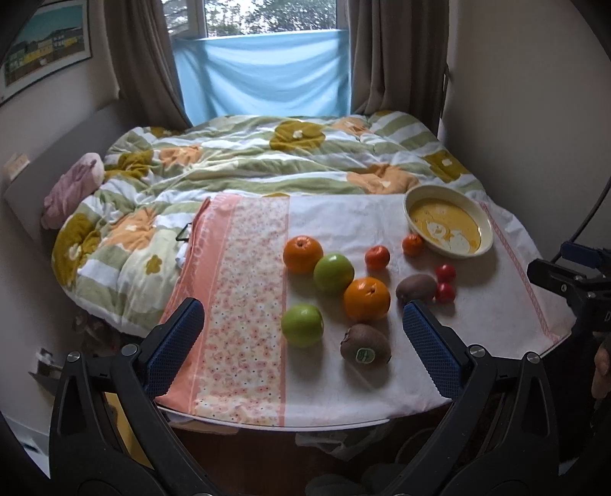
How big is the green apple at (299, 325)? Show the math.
Actual span ≈ 4.8 cm
Opposite edges: (281, 330), (323, 320)
Span in the image = √((323 - 281)² + (330 - 320)²) = 43 px
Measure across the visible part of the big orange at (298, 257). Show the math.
Actual span ≈ 5.8 cm
Opposite edges: (289, 271), (312, 238)
Span in the image = √((312 - 289)² + (271 - 238)²) = 40 px
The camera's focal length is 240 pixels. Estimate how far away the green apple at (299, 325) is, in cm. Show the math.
Depth = focal length · actual span / span in the image = 240 · 4.8 / 43 = 26.8 cm
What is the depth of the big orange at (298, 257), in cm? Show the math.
Depth = focal length · actual span / span in the image = 240 · 5.8 / 40 = 34.8 cm
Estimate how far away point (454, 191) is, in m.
0.43
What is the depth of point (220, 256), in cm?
37.4
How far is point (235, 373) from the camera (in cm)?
24.3
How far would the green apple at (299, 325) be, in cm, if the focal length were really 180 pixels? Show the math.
Depth = focal length · actual span / span in the image = 180 · 4.8 / 43 = 20.1 cm
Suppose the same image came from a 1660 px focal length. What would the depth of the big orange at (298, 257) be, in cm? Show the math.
Depth = focal length · actual span / span in the image = 1660 · 5.8 / 40 = 240.7 cm
